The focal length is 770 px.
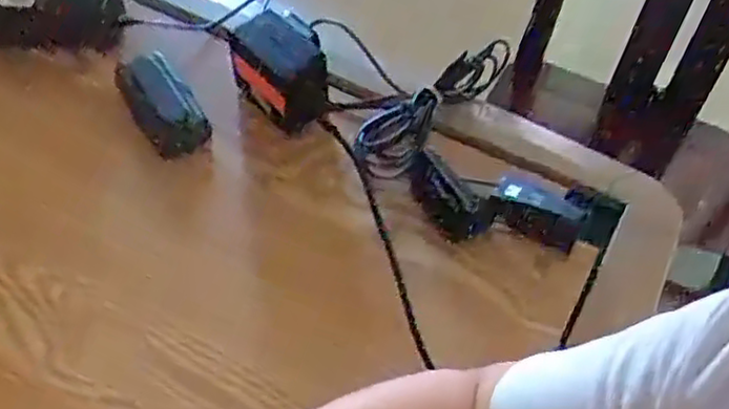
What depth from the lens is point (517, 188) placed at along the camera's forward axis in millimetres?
592

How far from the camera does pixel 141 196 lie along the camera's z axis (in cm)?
62.4

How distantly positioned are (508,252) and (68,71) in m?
0.429

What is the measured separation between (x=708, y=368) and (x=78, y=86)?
587mm

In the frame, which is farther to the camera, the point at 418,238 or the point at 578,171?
the point at 578,171

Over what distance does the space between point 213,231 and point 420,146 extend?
17.5cm

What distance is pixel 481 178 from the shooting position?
1.982 feet

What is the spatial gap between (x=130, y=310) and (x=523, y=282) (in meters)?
0.289

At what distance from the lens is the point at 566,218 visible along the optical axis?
1.895ft

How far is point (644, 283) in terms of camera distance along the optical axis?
63.0cm

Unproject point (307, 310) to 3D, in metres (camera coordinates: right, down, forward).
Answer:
(-0.042, 0.079, 0.570)

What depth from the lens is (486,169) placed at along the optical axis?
0.611 m

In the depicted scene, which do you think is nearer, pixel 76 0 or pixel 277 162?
pixel 277 162

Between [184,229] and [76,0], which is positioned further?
[76,0]

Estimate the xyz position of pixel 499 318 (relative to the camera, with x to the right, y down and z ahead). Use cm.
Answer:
(10.2, 8.6, 58.1)

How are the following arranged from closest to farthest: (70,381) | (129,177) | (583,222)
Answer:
(70,381) < (583,222) < (129,177)

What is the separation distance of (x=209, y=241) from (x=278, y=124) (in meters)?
0.118

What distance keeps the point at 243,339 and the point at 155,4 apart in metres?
0.342

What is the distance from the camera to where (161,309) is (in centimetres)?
56.5

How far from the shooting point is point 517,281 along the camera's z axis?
1.875 ft

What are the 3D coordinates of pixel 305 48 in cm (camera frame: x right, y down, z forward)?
(-4.9, -12.8, 63.5)

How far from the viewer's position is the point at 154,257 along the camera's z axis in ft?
1.953

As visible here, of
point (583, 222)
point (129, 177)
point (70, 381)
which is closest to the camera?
point (70, 381)
